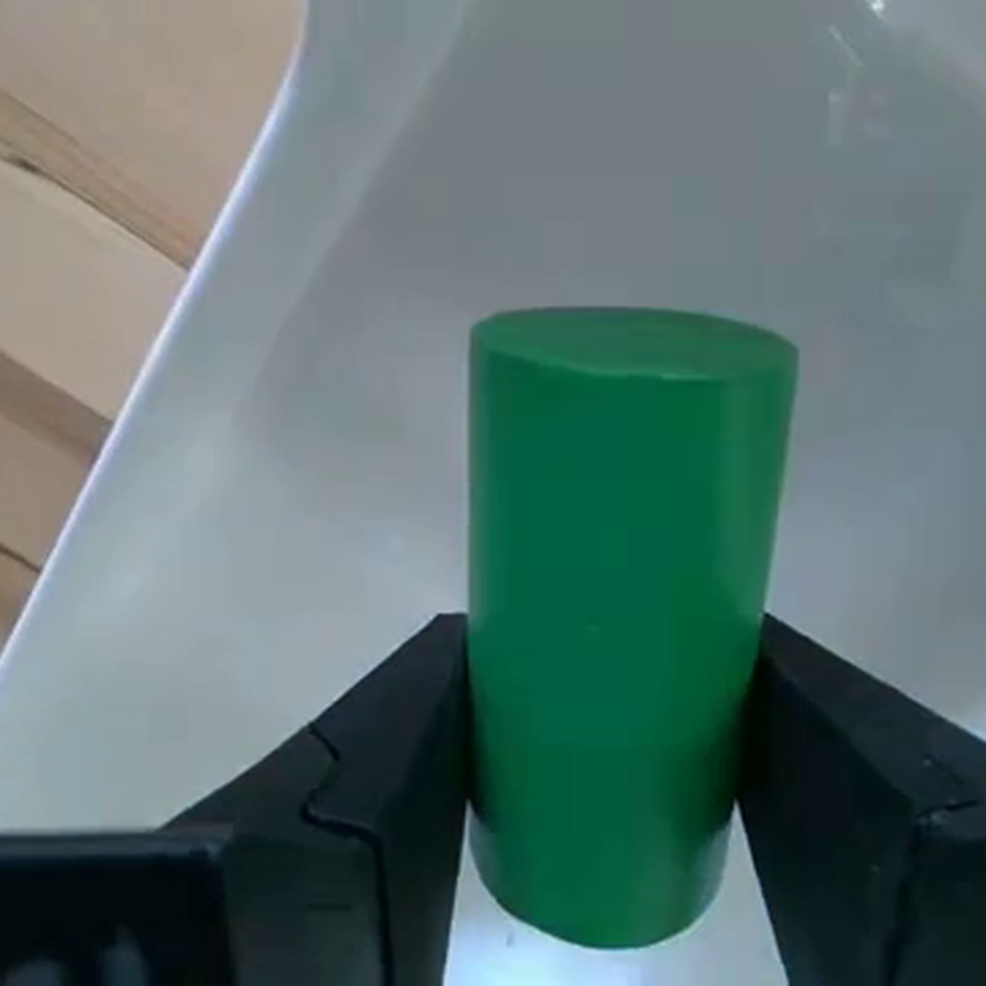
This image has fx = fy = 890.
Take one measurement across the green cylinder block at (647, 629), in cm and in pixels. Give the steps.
Actual size ≈ 2.8 cm
Endpoints: (466, 623), (759, 634)
Size in the image = √((759 - 466)² + (634 - 623)²) = 293 px
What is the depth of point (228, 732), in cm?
20.5
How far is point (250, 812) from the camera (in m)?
0.06
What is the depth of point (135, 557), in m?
0.18
